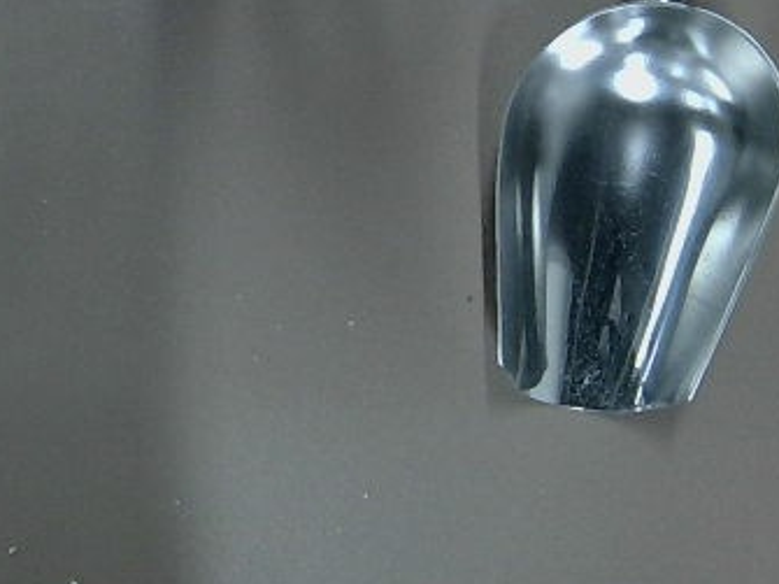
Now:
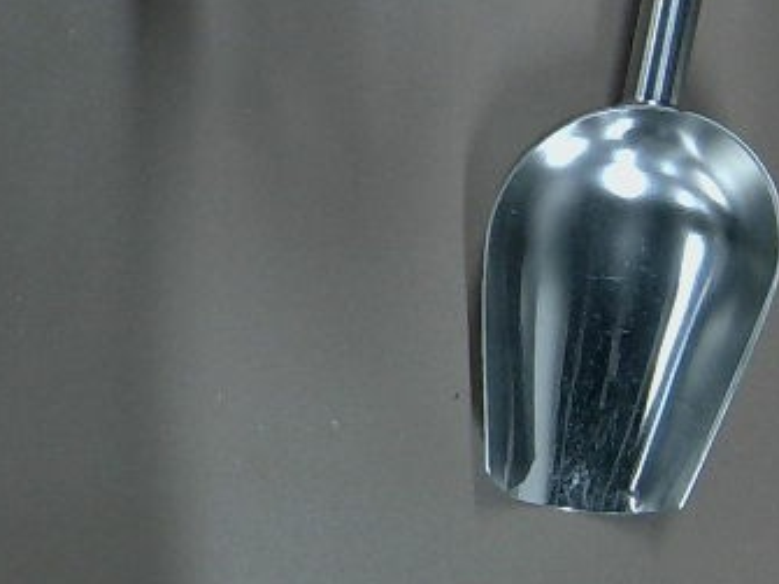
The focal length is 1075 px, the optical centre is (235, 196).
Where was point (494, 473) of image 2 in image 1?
[507, 373]
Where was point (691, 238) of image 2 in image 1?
[700, 139]
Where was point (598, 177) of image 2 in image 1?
[610, 82]
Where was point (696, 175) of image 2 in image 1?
[705, 76]
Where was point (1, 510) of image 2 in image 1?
[24, 406]
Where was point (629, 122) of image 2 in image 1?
[640, 23]
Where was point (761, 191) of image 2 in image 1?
[770, 89]
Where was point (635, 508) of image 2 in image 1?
[645, 405]
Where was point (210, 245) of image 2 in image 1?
[230, 150]
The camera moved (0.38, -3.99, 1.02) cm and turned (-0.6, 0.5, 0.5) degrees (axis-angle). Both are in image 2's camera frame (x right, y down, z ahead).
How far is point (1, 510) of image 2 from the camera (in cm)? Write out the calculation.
Same point in image 1: (24, 406)
Lens distortion: small
Corrected for the turn = (24, 406) rotated by (0.6, -0.5, -0.5) degrees = (16, 397)
Disparity in y = 397 − 510 = -113 px
Pixels from centre = 397 − 196 = 201 px
Depth = (focal length × move down − pixels from centre × move ahead) / disparity = (1075 × (-3.99) − 201 × 1.02) / (-113) = (-4289.25 − 205.02) / (-113) = -4494.27 / (-113) = 39.8 cm
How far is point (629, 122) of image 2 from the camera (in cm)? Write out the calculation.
Same point in image 1: (640, 23)
Lens distortion: small
Corrected for the turn = (640, 23) rotated by (0.6, -0.5, -0.5) degrees = (628, 9)
Disparity in y = 9 − 122 = -113 px
Pixels from centre = 9 − 196 = -187 px
Depth = (focal length × move down − pixels from centre × move ahead) / disparity = (1075 × (-3.99) − (-187) × 1.02) / (-113) = (-4289.25 − (-190.74)) / (-113) = -4098.51 / (-113) = 36.3 cm
